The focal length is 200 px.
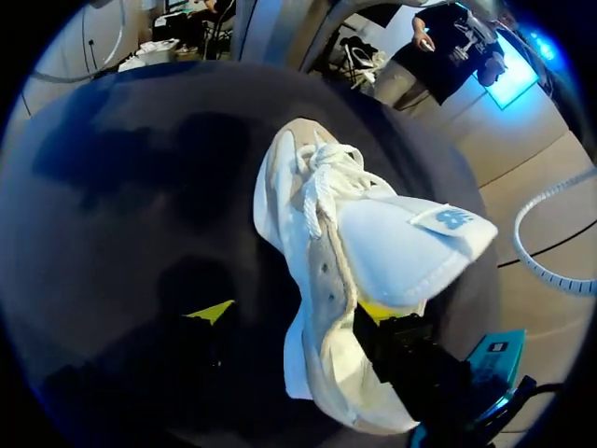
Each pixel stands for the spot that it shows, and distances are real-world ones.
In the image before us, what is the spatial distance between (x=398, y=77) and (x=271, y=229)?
1.077m

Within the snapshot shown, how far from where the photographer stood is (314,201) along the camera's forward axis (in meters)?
0.092

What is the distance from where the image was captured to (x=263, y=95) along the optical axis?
9.98 inches

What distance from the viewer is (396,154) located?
318mm

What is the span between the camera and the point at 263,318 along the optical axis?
6.48 inches

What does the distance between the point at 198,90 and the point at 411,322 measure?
0.355 metres

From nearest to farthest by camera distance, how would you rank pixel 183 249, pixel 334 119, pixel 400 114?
pixel 183 249
pixel 334 119
pixel 400 114

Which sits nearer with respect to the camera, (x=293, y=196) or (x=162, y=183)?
(x=293, y=196)

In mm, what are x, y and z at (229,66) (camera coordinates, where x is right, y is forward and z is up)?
(-124, 258, 300)

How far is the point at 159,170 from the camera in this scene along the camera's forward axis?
16.9cm

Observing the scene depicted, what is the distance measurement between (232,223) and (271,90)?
0.781ft

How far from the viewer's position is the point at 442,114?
1.105 metres

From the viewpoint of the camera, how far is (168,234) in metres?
0.157

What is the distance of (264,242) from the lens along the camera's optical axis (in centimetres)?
18.7

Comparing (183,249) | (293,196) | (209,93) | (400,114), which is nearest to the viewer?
(293,196)

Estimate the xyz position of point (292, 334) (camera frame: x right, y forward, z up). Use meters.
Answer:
(-0.004, 0.161, -0.096)

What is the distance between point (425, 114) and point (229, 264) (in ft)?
4.690

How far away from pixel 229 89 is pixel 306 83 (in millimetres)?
153

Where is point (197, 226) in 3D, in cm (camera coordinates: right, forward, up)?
(-9.4, 16.9, 0.2)

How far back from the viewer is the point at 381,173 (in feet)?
0.921

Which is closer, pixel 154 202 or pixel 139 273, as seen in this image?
pixel 139 273

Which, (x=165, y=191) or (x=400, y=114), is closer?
(x=165, y=191)

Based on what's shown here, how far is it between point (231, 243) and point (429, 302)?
0.290m
